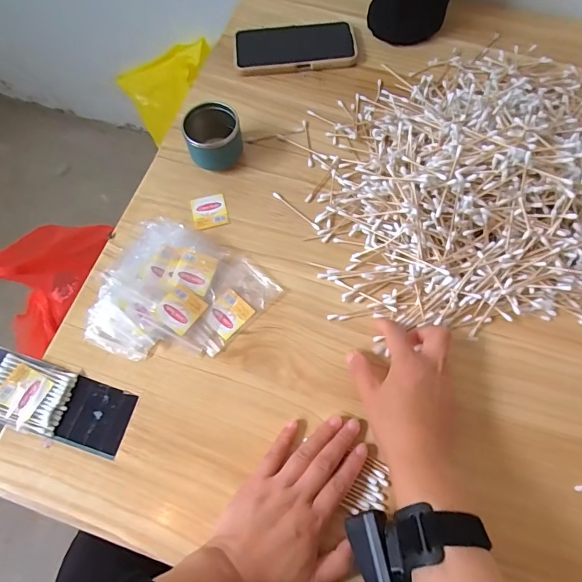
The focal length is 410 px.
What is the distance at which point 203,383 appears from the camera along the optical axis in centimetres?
40.6

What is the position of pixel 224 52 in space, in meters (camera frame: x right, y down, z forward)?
(-0.092, -0.332, 0.576)

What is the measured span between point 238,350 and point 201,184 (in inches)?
8.31

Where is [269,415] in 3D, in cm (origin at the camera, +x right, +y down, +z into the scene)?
(-2.0, 11.8, 39.0)

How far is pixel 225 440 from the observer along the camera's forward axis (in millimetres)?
383

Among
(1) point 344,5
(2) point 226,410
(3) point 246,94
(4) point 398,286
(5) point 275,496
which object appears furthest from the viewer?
(1) point 344,5

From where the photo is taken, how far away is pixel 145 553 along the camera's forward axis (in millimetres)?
354

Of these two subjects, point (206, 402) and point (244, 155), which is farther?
point (244, 155)

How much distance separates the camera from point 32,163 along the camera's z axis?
125.2 centimetres

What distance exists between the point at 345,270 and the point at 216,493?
25.0cm

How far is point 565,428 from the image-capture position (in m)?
0.379

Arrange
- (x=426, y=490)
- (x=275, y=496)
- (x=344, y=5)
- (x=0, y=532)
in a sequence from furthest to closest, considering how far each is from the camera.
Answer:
(x=0, y=532), (x=344, y=5), (x=275, y=496), (x=426, y=490)

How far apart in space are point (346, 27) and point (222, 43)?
17.5 centimetres

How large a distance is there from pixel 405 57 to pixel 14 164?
1.190 m

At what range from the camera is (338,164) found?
500mm

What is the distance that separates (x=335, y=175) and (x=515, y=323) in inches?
9.98

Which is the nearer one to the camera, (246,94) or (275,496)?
(275,496)

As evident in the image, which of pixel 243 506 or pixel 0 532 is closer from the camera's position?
pixel 243 506

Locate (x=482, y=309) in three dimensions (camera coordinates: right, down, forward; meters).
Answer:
(0.195, 0.019, 0.421)

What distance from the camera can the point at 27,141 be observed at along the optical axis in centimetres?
126.8

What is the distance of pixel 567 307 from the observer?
0.427 meters

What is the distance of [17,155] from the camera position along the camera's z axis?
125.0 cm

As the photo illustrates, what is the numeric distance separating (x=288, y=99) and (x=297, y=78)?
0.039 m
